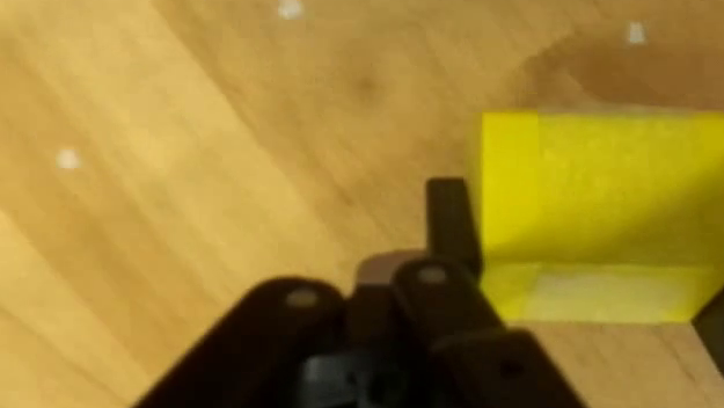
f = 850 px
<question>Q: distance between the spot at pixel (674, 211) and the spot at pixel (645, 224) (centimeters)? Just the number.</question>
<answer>0.5</answer>
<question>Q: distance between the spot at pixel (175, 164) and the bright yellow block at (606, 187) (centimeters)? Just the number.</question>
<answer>12.7</answer>
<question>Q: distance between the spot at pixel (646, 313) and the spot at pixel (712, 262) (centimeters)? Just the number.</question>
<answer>1.9</answer>
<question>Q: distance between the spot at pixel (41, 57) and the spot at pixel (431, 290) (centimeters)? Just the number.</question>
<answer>14.6</answer>
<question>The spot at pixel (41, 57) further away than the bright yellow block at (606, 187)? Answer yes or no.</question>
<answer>Yes</answer>
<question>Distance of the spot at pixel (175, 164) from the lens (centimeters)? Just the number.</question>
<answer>22.8</answer>
